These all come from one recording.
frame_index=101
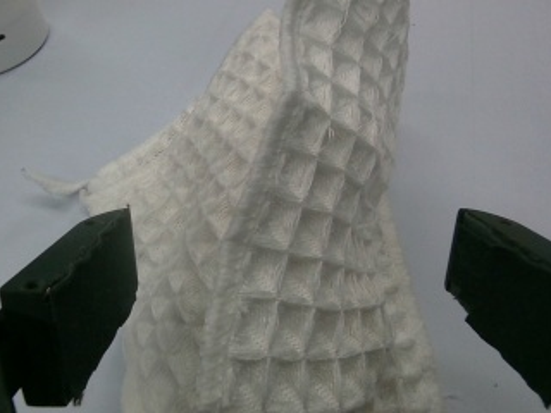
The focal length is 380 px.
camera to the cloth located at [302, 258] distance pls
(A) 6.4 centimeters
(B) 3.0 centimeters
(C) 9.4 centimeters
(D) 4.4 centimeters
(C)
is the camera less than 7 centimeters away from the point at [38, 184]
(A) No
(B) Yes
(A)
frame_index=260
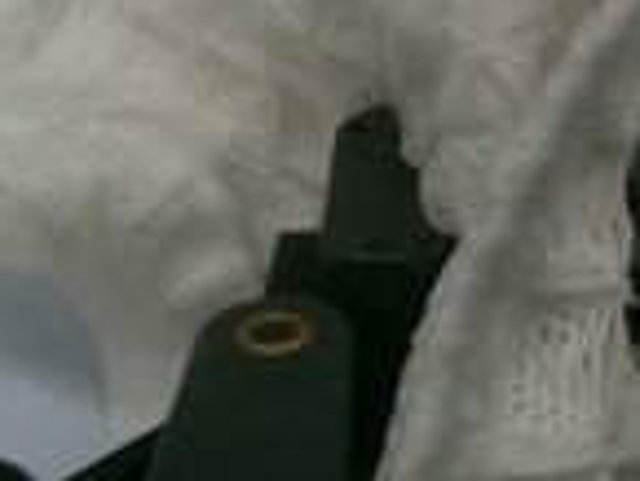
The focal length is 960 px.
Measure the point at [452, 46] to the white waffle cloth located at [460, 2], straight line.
0.4 centimeters
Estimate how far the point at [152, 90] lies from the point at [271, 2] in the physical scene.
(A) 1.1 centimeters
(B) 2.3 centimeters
(B)
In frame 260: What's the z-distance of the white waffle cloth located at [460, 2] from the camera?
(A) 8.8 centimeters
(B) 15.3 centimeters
(A)
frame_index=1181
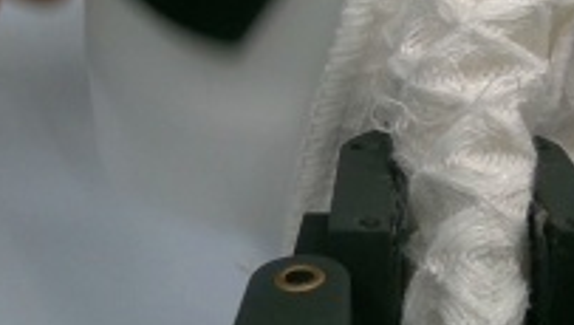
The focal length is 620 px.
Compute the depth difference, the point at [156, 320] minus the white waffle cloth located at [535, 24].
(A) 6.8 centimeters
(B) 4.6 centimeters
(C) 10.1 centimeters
(C)
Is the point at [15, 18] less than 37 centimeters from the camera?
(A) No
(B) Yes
(B)
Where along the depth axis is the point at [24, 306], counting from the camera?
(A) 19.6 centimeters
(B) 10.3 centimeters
(A)
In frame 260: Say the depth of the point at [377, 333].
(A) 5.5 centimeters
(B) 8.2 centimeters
(B)
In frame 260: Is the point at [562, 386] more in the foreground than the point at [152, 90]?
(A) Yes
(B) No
(A)
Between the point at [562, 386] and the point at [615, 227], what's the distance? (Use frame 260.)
1.5 centimeters
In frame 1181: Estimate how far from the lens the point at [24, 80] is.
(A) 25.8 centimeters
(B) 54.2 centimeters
(A)
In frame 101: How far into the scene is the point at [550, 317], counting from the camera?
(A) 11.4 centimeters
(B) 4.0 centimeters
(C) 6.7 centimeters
(C)
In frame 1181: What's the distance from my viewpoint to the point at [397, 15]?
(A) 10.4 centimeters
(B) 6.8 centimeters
(A)
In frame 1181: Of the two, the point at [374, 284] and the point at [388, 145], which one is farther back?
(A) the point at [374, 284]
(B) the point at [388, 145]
(B)
